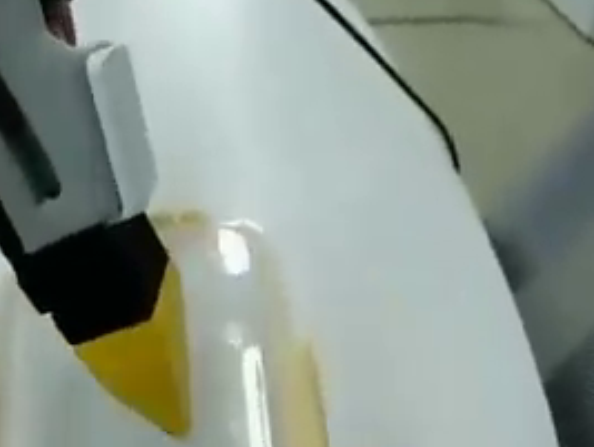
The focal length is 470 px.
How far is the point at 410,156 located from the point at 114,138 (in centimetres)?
24.5

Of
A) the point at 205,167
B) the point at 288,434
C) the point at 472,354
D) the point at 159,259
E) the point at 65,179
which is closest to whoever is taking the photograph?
the point at 65,179

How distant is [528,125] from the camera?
1.572 metres

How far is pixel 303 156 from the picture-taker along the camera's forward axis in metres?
0.295

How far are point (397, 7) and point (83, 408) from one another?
221.9 cm

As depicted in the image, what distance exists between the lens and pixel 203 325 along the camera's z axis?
0.224 metres

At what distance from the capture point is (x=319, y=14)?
41.3cm

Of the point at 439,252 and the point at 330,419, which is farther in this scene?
the point at 439,252

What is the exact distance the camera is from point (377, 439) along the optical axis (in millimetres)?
192

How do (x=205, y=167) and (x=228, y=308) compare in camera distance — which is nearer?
(x=228, y=308)

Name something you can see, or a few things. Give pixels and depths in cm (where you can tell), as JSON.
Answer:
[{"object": "clear plastic food container", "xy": [236, 354]}, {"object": "white table", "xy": [337, 165], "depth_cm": 29.0}, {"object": "black cable", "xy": [345, 21]}]

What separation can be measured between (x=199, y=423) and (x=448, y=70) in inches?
71.48

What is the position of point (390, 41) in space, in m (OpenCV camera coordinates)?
(0.406, -0.749, 1.836)

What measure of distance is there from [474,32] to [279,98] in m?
1.983

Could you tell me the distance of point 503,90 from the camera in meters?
1.684

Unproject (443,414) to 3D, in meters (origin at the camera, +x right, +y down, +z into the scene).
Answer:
(0.071, 0.086, 0.199)

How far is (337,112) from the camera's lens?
32.2 cm

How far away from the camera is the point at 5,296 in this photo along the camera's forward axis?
22.8 centimetres
